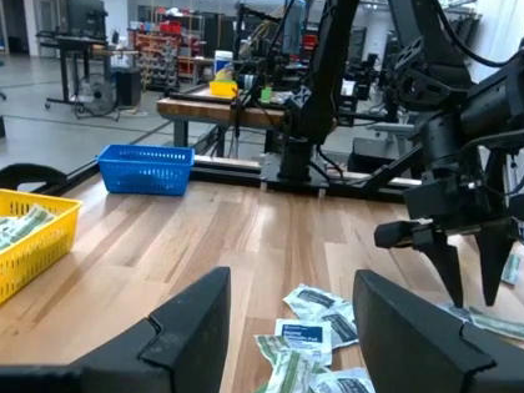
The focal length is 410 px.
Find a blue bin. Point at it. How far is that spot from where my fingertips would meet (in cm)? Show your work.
Where the fingertips would meet: pixel (299, 295), depth ≈ 11.0 cm
Blue bin: pixel (147, 170), depth ≈ 65.9 cm
Ahead = object depth − fingertip depth = 65.9 − 11.0 = 54.9 cm
Right of the fingertips ≈ -19.6 cm
Down from the fingertips ≈ -10.7 cm
Straight-line distance = √(ahead² + right² + down²) = √(54.9² + (-19.6)² + (-10.7)²) = 59.3 cm
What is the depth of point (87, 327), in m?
0.36
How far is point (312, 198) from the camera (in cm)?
73.4
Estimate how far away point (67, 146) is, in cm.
342.3
